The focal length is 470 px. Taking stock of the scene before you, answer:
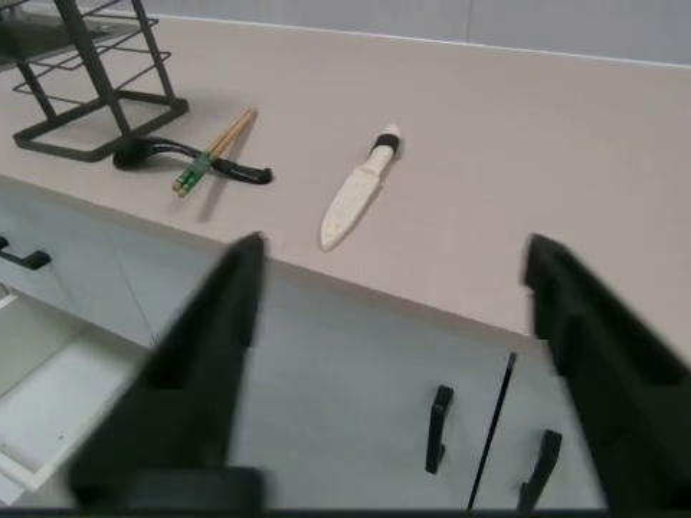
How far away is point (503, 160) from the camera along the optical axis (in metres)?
0.45

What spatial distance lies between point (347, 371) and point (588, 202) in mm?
253

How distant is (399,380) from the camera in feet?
1.28

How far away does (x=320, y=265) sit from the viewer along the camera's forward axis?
1.090ft

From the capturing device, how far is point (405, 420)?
422mm

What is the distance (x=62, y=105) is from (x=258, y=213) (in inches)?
15.61

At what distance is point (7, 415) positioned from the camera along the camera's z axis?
28.76 inches

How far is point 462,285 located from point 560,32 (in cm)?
59.2

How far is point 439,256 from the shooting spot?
33.5cm

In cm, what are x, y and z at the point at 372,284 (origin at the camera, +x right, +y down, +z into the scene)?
(1.8, 1.7, 31.6)

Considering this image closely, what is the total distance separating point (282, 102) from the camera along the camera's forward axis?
0.59 m

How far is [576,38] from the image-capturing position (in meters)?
0.70

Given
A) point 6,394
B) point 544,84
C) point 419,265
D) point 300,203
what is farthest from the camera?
point 6,394

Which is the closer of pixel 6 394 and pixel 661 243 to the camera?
pixel 661 243

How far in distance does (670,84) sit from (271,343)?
2.036 feet

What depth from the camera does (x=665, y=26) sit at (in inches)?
25.33

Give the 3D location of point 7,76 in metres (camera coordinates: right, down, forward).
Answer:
(-0.507, -0.274, 0.713)

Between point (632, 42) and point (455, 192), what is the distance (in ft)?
1.64

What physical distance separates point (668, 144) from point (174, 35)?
0.82 meters

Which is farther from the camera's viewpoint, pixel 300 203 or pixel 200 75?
pixel 200 75

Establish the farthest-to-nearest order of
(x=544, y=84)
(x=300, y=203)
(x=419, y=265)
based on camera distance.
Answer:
(x=544, y=84) → (x=300, y=203) → (x=419, y=265)

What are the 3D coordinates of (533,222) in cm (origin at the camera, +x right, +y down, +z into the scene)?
(14.9, -2.9, 36.6)

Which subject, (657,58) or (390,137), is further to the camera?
(657,58)
